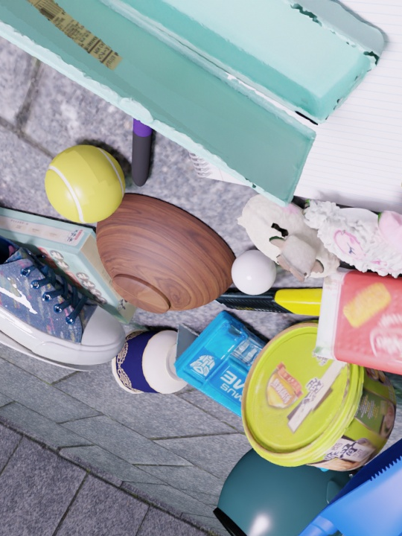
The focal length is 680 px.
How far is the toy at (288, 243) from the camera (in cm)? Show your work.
Edge pixels: (254, 195), (315, 278)
Physical span across the line of sight ≈ 7.9 cm
Span in the image = √((315 - 254)² + (278 - 195)²) = 103 px
Depth = focal length · physical span / span in the image = 680 · 7.9 / 103 = 52.2 cm
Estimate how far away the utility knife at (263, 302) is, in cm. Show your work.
Edge pixels: (216, 298), (320, 306)
Physical span across the line of sight ≈ 10.2 cm
Span in the image = √((320 - 216)² + (306 - 298)²) = 104 px
Depth = focal length · physical span / span in the image = 680 · 10.2 / 104 = 66.7 cm
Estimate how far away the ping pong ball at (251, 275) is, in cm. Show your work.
Edge pixels: (253, 249), (253, 295)
Physical span across the line of sight ≈ 4.1 cm
Span in the image = 295 - 249 = 46 px
Depth = focal length · physical span / span in the image = 680 · 4.1 / 46 = 60.6 cm
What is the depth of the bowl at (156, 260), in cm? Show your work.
Edge pixels: (99, 255), (235, 255)
Physical span across the line of sight ≈ 13.1 cm
Span in the image = 235 - 99 = 136 px
Depth = focal length · physical span / span in the image = 680 · 13.1 / 136 = 65.5 cm
